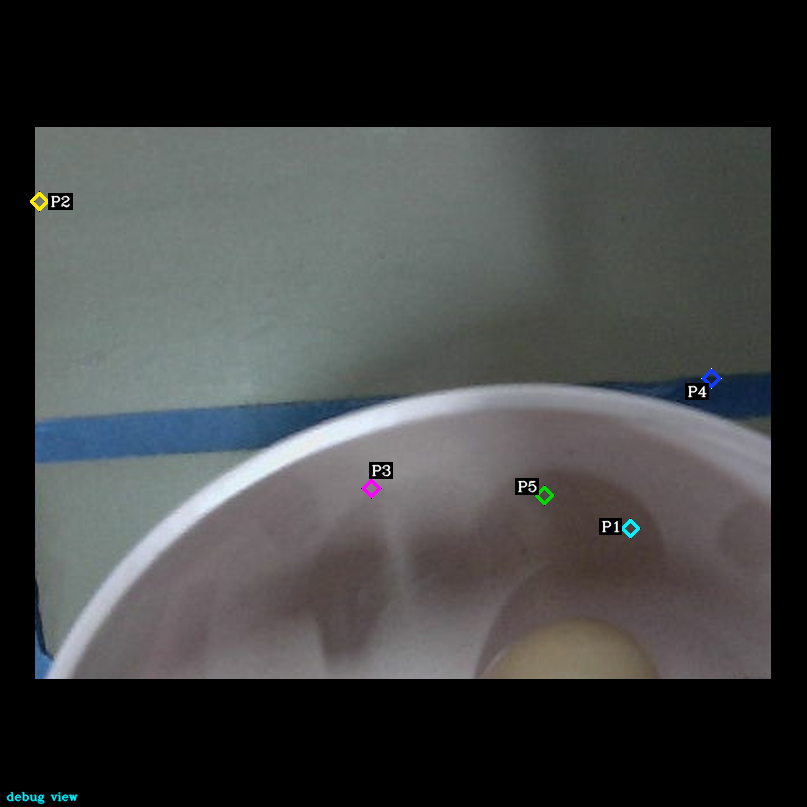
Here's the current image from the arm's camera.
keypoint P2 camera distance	6.9 inches
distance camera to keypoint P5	6.4 inches
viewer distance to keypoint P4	6.7 inches
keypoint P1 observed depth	6.3 inches
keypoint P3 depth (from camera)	6.4 inches
